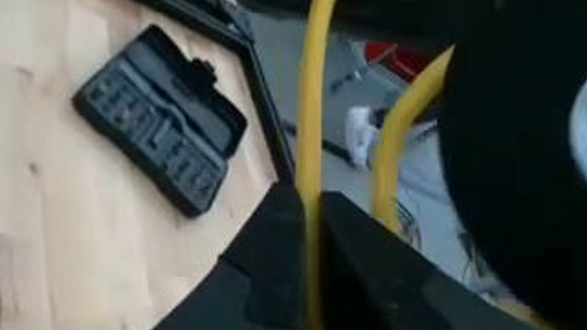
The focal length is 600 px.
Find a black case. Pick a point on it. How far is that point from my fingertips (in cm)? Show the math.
Where the fingertips would meet: pixel (312, 212), depth ~ 10.9 cm
Black case: pixel (160, 118), depth ~ 56.1 cm
Forward = object depth - fingertip depth = 56.1 - 10.9 = 45.2 cm
Right of the fingertips ~ -9.9 cm
Down from the fingertips ~ -1.2 cm
Distance = sqrt(forward**2 + right**2 + down**2) = sqrt(45.2**2 + (-9.9)**2 + (-1.2)**2) = 46.3 cm
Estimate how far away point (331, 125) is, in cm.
292.8
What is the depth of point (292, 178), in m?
0.695
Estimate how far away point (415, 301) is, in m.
0.066
